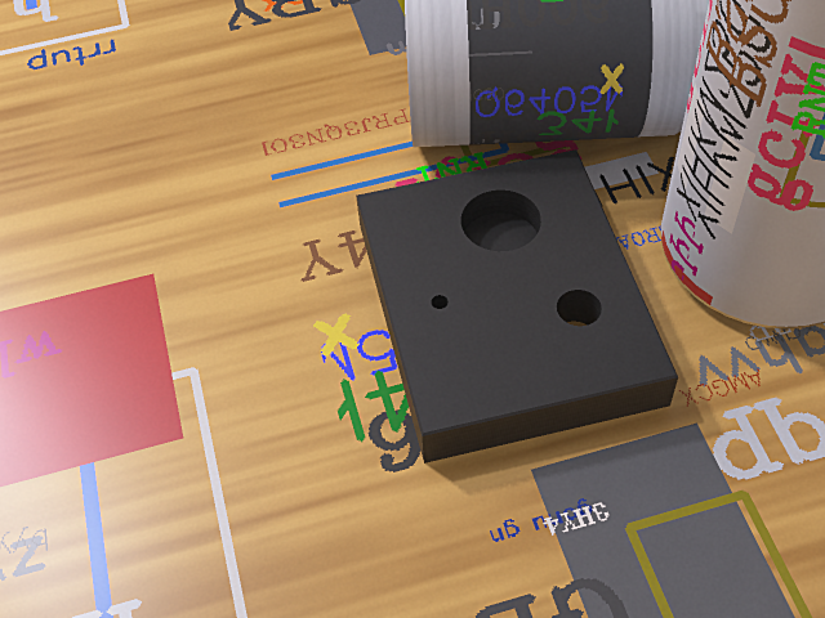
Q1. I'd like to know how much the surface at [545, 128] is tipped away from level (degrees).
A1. 75

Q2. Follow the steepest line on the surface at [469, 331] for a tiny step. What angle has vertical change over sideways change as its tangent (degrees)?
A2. 0

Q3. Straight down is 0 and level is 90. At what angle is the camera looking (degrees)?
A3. 36

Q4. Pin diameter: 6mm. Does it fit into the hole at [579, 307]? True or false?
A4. true

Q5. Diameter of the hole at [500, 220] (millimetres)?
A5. 20

